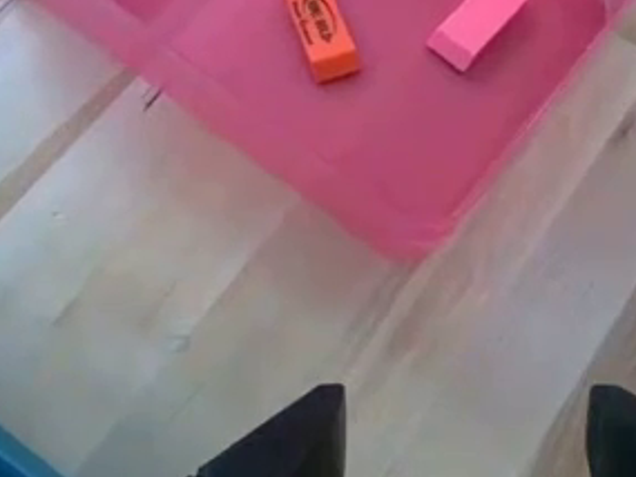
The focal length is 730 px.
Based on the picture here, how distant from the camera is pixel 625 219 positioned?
300 millimetres

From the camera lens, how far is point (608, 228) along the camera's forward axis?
0.981 ft

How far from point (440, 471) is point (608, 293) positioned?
10.2 cm

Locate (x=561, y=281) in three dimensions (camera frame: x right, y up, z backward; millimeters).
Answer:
(101, -18, -291)

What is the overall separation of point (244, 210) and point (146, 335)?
0.208 feet

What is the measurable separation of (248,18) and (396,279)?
0.447 feet

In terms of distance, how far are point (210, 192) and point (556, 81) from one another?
16.2 centimetres

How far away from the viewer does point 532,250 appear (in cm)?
29.6

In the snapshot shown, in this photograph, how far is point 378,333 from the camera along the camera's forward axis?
286 mm

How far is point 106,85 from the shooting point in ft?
1.07

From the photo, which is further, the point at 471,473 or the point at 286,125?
the point at 286,125

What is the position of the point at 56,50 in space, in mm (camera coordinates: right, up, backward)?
(-110, 80, -332)

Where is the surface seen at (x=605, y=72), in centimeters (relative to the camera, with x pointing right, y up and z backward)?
(13.3, 7.7, -32.5)

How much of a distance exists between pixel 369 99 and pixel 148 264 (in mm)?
117

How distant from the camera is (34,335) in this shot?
0.950ft

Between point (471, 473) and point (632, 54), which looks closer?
point (471, 473)

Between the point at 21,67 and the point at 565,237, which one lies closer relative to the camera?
the point at 565,237

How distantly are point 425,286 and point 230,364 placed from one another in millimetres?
83

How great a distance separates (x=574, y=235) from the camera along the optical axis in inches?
11.75

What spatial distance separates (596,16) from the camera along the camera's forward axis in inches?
13.21

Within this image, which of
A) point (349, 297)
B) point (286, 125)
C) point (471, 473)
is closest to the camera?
point (471, 473)

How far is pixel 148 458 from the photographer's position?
0.892 feet

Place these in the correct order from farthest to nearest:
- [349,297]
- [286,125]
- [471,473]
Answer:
[286,125], [349,297], [471,473]
